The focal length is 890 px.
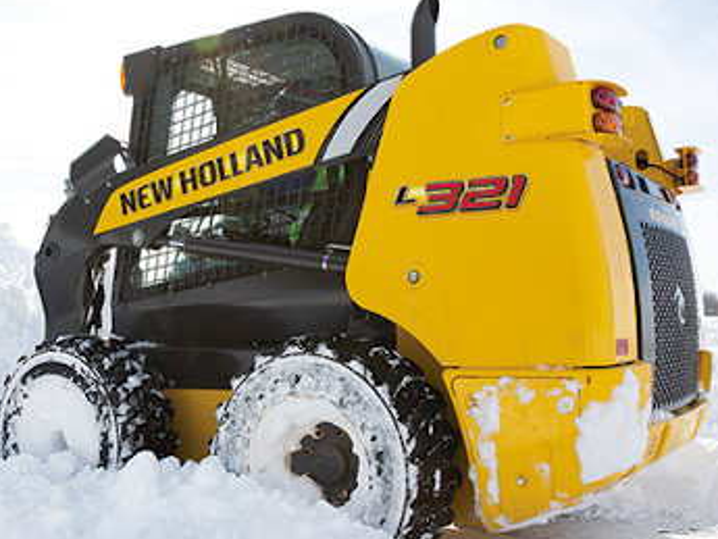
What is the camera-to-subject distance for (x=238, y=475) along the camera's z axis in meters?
3.57

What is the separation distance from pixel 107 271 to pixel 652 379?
286 cm

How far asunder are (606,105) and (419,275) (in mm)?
911

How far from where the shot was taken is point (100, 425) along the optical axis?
4.12 m

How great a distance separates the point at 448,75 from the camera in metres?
3.51

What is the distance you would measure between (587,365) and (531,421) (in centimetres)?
27

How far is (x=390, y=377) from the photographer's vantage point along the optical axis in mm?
3327

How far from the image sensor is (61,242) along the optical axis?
4815mm

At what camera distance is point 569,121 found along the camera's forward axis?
3.21m

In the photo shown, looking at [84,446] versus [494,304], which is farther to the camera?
[84,446]

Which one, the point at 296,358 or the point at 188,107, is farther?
the point at 188,107

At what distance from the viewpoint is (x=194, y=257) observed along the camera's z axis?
4.41m

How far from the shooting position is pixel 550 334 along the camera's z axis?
316 centimetres

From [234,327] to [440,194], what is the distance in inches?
54.4

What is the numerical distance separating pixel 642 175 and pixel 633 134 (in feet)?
1.61

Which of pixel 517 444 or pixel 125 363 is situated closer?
pixel 517 444

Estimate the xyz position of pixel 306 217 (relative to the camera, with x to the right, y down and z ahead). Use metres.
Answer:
(-0.24, -0.24, 4.06)

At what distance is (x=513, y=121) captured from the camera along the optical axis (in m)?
3.31

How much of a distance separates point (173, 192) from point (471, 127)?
163 centimetres

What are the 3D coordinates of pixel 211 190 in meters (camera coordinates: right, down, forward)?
(-0.70, -0.38, 4.18)

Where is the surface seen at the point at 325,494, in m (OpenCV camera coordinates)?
(-0.13, 0.88, 3.48)
